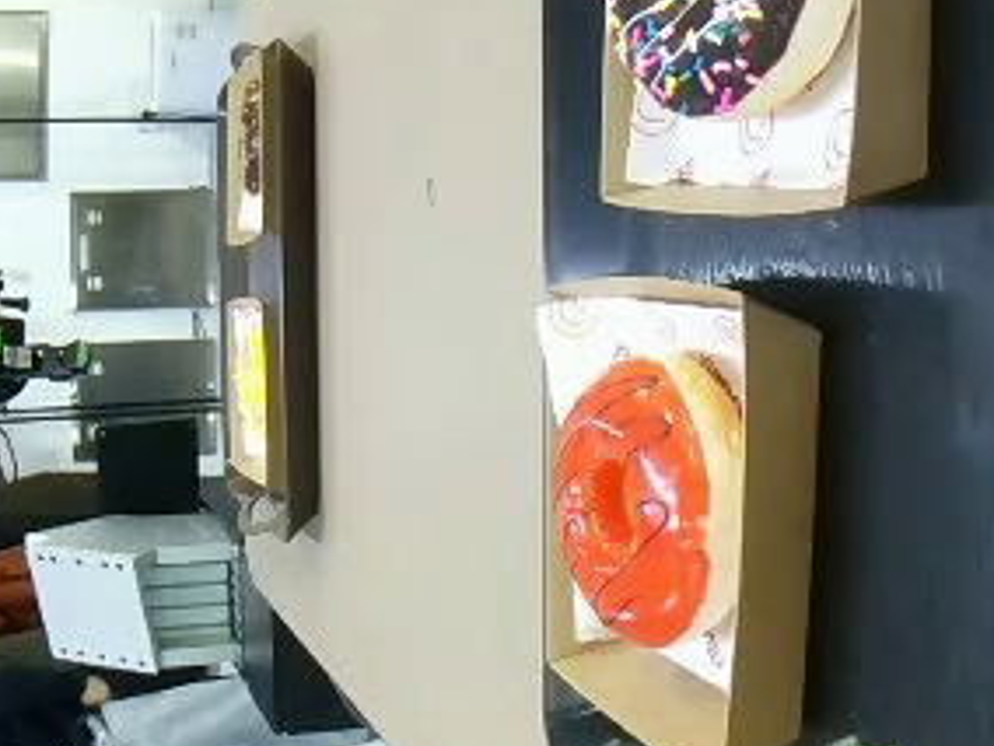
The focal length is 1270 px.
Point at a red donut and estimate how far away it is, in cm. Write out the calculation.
Location: (645, 492)
Edges: (647, 358), (647, 642)
Size in pixels = 642 - 358 = 284 px
Actual size ~ 8.9 cm
Depth = focal length * actual size / size in pixels = 1270 * 8.9 / 284 = 39.8 cm
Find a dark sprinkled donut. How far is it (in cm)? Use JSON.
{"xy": [701, 36], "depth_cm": 32.6}
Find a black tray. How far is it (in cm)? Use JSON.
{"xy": [988, 306], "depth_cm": 29.2}
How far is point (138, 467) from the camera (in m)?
2.51
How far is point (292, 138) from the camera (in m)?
0.92
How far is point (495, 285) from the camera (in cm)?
60.8
